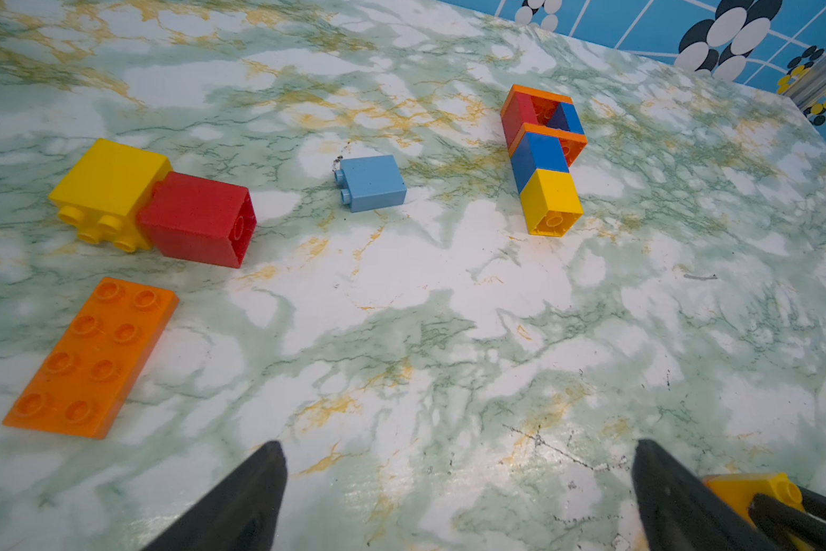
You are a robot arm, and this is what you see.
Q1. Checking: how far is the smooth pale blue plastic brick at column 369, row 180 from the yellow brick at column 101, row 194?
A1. 138 mm.

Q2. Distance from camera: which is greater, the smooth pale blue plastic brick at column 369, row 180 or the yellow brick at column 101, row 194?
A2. The smooth pale blue plastic brick.

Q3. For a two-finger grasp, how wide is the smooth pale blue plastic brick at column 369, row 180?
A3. 44 mm.

